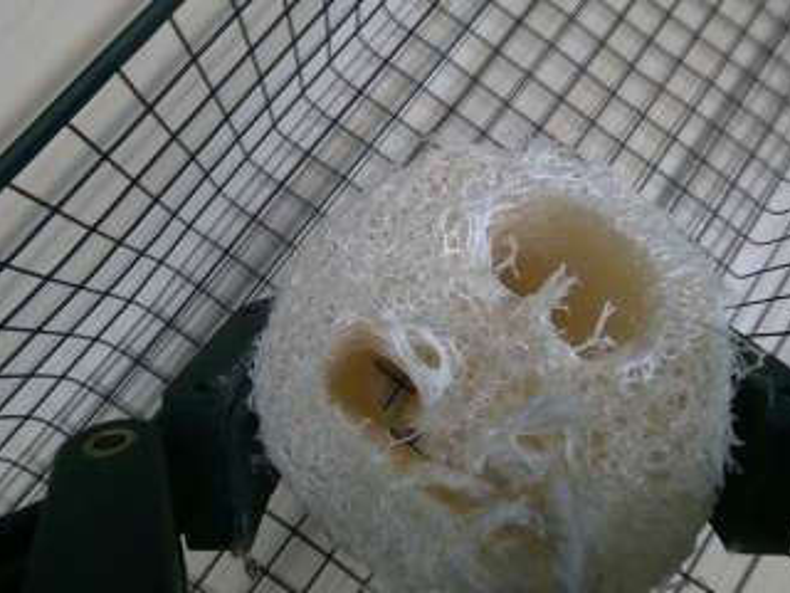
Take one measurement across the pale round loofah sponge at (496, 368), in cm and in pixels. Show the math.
Physical span ≈ 5.0 cm
Edge pixels: (255, 368), (731, 368)
Span in the image = 731 - 255 = 476 px
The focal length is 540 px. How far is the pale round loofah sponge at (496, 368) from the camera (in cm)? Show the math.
Distance from the camera = focal length * physical span / span in the image = 540 * 5.0 / 476 = 5.7 cm
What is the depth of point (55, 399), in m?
0.149
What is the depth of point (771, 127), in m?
0.191
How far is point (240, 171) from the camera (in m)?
0.164
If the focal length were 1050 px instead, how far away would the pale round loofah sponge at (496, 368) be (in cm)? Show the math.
Distance from the camera = focal length * physical span / span in the image = 1050 * 5.0 / 476 = 11.0 cm
